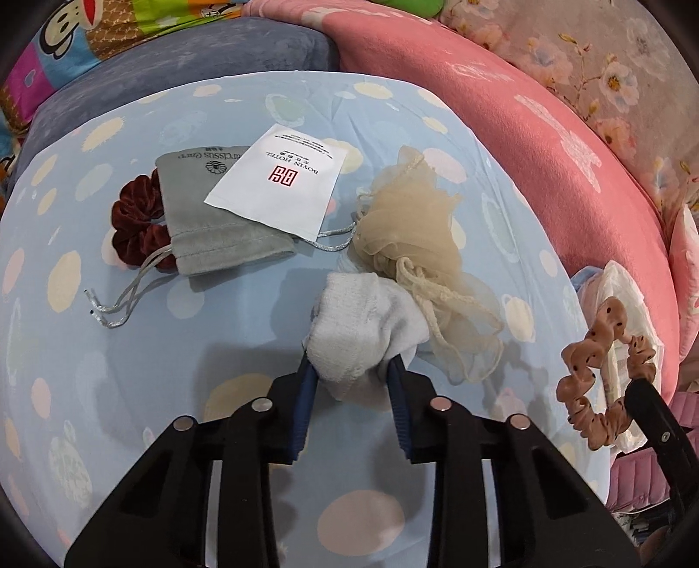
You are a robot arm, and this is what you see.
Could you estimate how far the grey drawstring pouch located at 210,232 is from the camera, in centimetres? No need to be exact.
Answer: 12 centimetres.
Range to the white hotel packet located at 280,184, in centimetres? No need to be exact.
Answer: 15 centimetres.
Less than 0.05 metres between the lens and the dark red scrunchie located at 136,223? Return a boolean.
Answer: False
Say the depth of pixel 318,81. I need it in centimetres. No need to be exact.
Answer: 26 centimetres.
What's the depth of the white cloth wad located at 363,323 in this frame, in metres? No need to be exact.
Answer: 0.11 metres.
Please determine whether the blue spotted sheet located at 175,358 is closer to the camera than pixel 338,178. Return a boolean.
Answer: True
